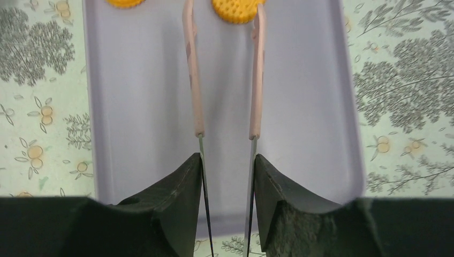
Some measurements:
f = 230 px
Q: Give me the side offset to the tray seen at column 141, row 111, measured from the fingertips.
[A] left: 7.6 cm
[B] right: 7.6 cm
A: A
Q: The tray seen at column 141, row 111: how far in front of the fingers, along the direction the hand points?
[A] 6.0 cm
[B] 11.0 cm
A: A
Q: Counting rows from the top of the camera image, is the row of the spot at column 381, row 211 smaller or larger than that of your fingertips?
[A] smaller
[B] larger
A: B
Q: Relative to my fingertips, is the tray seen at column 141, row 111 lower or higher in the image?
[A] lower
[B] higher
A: B
